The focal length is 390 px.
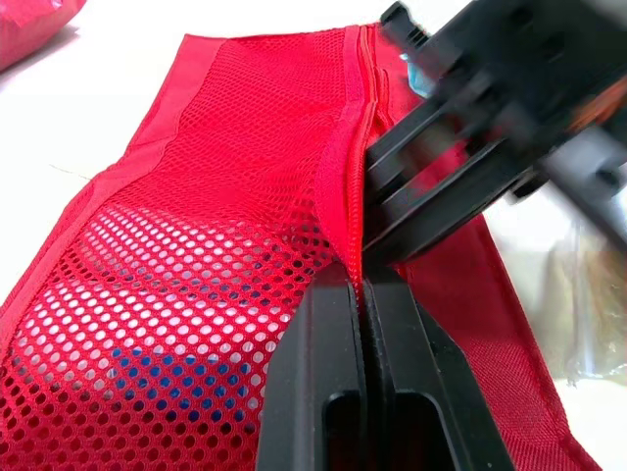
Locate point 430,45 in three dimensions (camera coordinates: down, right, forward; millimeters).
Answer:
(-53, 32, 107)

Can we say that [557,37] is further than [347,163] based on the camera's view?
No

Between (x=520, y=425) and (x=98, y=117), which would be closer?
(x=520, y=425)

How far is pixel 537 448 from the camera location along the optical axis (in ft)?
0.339

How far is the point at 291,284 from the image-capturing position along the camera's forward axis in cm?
11.0

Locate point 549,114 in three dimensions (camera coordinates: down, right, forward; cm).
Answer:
(-2.7, 5.3, 8.7)

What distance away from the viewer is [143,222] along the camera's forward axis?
5.40 inches

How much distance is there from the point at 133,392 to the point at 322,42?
0.200 m

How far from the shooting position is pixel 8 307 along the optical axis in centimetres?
12.2

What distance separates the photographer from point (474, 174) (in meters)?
0.100

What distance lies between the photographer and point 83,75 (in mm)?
289

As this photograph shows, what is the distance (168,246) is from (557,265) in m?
0.139

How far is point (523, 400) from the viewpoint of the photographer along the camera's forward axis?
115mm

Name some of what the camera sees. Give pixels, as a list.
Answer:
- open-holed mesh panel (196,284)

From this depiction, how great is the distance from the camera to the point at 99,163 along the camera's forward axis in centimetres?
19.7

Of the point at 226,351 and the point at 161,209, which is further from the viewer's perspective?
the point at 161,209

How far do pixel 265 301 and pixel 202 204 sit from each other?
53mm

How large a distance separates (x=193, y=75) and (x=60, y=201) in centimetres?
10.9
